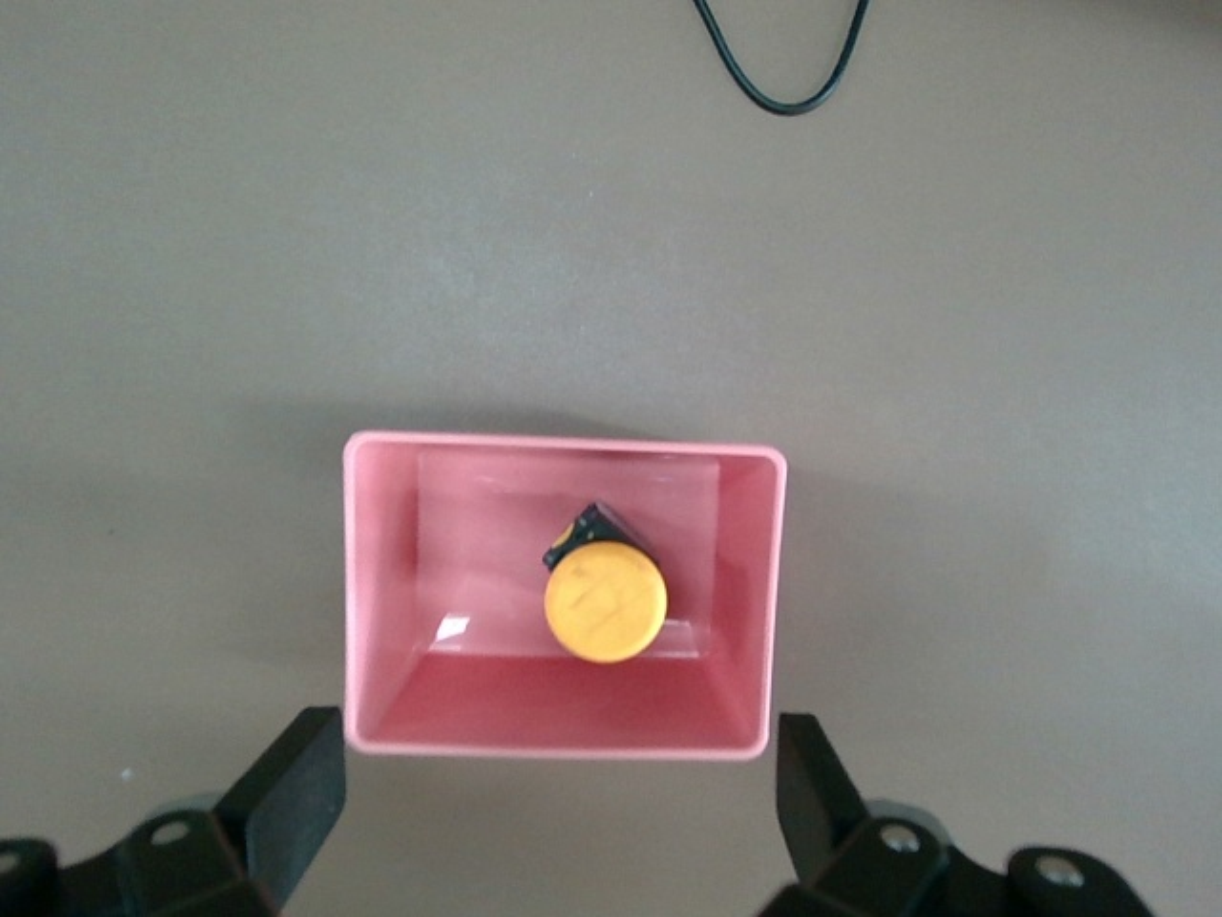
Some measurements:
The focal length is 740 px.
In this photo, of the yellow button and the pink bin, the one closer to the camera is the yellow button.
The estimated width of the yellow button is 0.04 metres.
